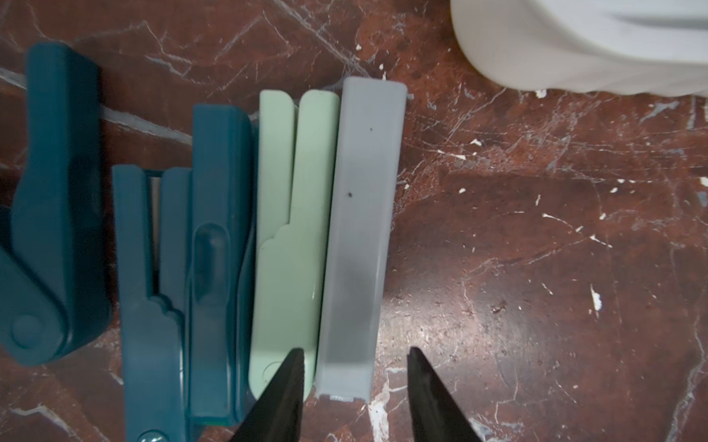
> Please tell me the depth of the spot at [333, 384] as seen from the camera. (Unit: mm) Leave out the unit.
127
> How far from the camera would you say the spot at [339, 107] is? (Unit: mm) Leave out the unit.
121
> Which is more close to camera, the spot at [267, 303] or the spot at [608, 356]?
spot at [267, 303]
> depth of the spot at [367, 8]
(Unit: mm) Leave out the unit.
138
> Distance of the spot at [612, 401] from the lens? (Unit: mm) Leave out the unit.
158
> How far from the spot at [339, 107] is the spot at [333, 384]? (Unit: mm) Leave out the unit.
121
